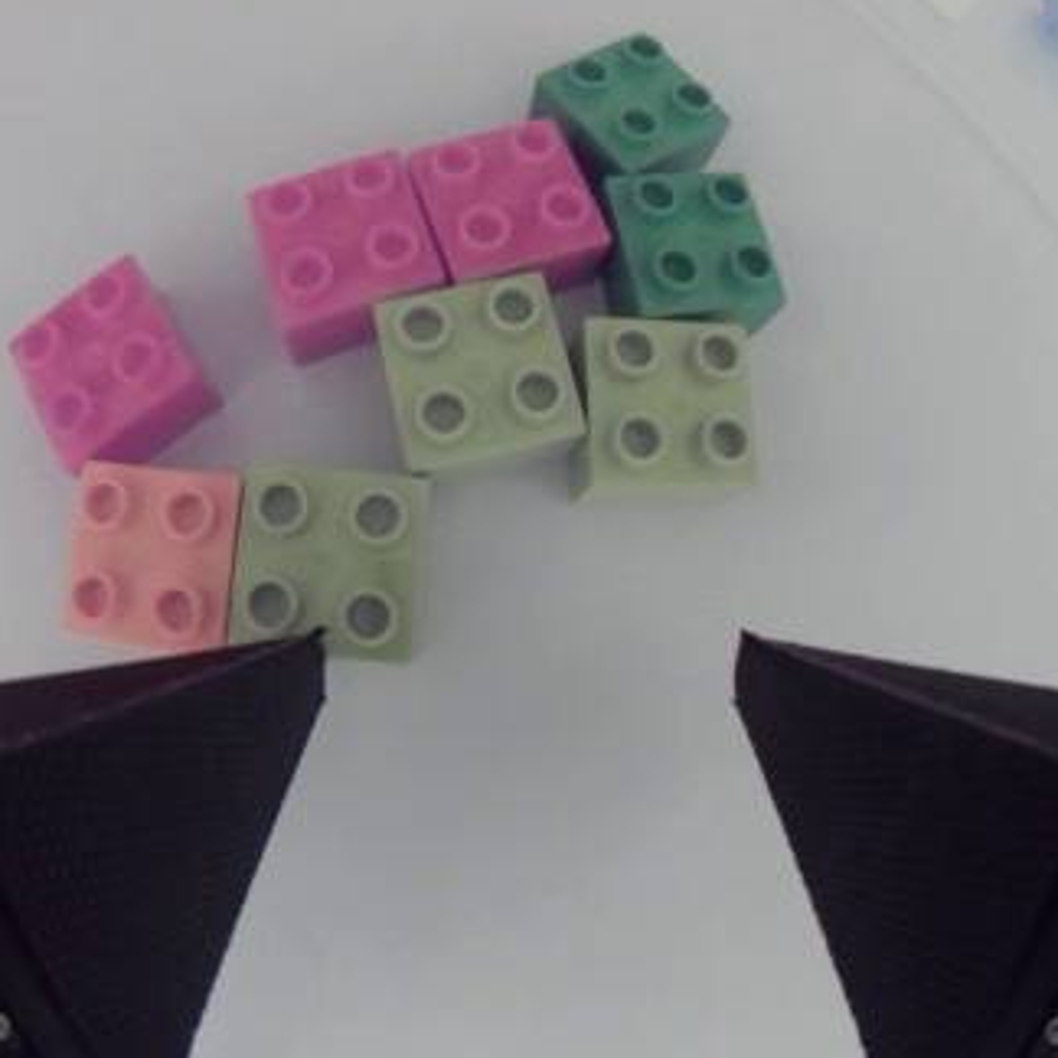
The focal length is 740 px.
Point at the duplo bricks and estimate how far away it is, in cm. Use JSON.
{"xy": [475, 370], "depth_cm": 12.6}
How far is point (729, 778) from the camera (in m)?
0.136
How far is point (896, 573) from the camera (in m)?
0.150
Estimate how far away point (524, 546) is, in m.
0.141
